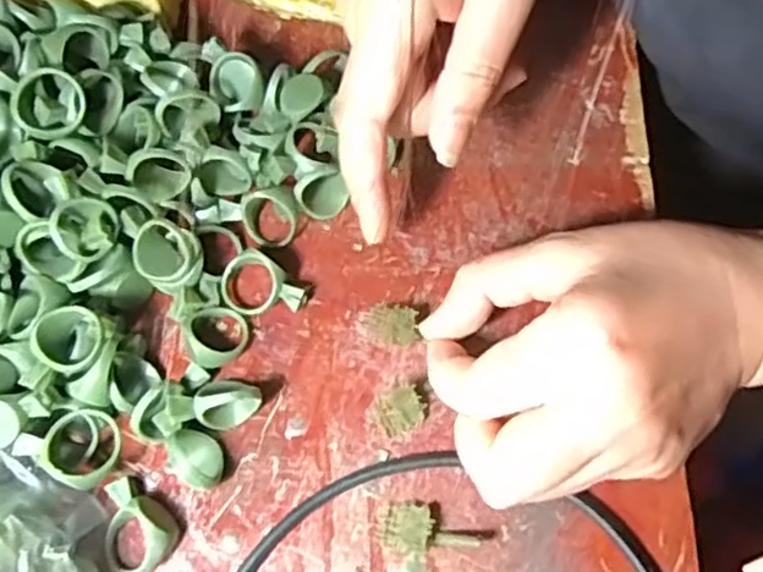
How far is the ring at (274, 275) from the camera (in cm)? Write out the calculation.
Edges: (234, 257), (297, 311)
Physical span ≈ 3.3 cm
Span in the image = sqrt((297 - 234)^2 + (311 - 257)^2) = 83 px
Focal length ≈ 770 px
Depth = focal length * physical span / span in the image = 770 * 3.3 / 83 = 30.6 cm
